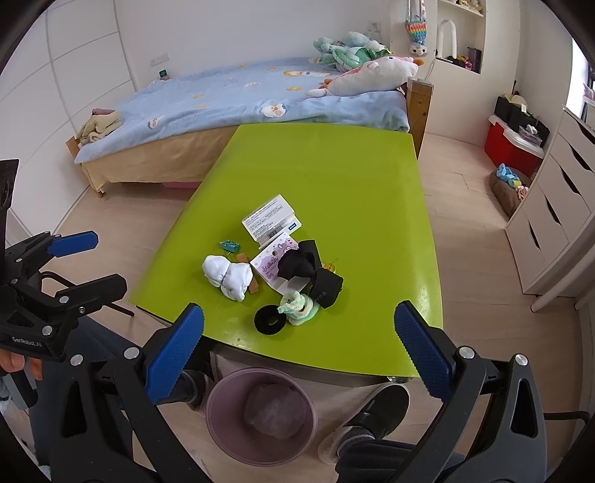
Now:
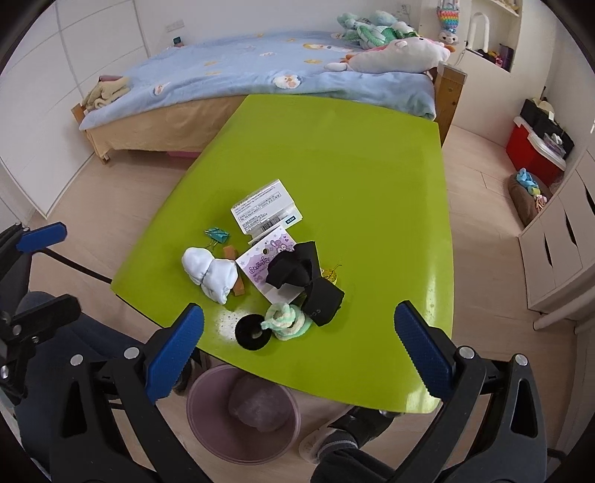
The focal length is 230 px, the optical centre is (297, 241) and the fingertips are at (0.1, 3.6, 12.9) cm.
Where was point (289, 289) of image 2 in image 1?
[297, 281]
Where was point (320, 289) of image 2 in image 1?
[323, 277]
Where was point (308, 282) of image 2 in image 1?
[313, 272]
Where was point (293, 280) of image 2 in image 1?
[300, 272]
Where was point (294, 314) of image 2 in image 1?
[304, 299]
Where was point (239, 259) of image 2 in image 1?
[253, 261]
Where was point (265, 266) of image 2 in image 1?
[275, 265]
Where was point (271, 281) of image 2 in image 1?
[282, 275]
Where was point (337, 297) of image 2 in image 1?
[338, 282]
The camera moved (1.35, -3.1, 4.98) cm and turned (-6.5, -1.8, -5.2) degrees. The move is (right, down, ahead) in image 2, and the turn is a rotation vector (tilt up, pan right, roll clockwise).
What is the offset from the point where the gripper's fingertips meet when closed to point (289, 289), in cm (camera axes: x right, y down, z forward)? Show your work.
Match in image 1: (297, 281)
Lens distortion: small
Without the rotation = (297, 281) rotated by (6.5, 1.8, 5.2) degrees = (302, 255)
Parallax in y = 255 - 289 = -34 px
Pixels from centre = 255 - 241 = 14 px
Depth = (focal length * move down - pixels from centre * move ahead) / parallax = (230 * (-3.1) - 14 * 4.98) / (-34) = (-713 - 69.72) / (-34) = -782.72 / (-34) = 23.0 cm
Right of the camera = (x - centre x) * depth / focal length = (289 - 297) * 23.0 / 230 = -0.8 cm
Down from the camera = (y - centre y) * depth / focal length = (289 - 241) * 23.0 / 230 = 4.8 cm
From the fingertips = (right, down, depth) - fingertips = (-0.8, 4.8, 23.0) - (0.1, 3.6, 12.9) = (-0.9, 1.2, 10.1) cm
Would the fingertips close on that exact spot? no
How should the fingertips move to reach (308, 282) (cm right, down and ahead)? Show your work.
Match in image 1: (313, 272)
Lens distortion: small
Without the rotation = (313, 272) rotated by (6.5, 1.8, 5.2) degrees = (318, 247)
Parallax in y = 247 - 282 = -35 px
Pixels from centre = 247 - 241 = 6 px
Depth = (focal length * move down - pixels from centre * move ahead) / parallax = (230 * (-3.1) - 6 * 4.98) / (-35) = (-713 - 29.88) / (-35) = -742.88 / (-35) = 21.2 cm
Right of the camera = (x - centre x) * depth / focal length = (308 - 297) * 21.2 / 230 = 1.0 cm
Down from the camera = (y - centre y) * depth / focal length = (282 - 241) * 21.2 / 230 = 3.8 cm
From the fingertips = (right, down, depth) - fingertips = (1.0, 3.8, 21.2) - (0.1, 3.6, 12.9) = (0.9, 0.2, 8.3) cm
Would the fingertips close on that exact spot? no
